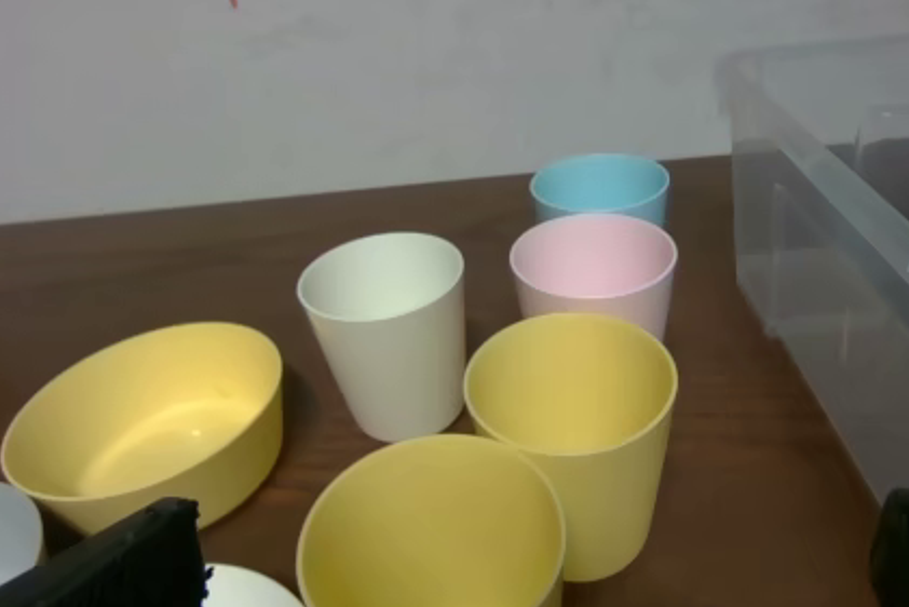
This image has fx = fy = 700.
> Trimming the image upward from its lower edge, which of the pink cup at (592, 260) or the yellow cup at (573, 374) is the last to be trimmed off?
the pink cup
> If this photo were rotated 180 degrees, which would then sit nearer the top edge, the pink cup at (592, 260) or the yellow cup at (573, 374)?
the yellow cup
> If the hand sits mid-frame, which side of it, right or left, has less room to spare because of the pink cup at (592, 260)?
right
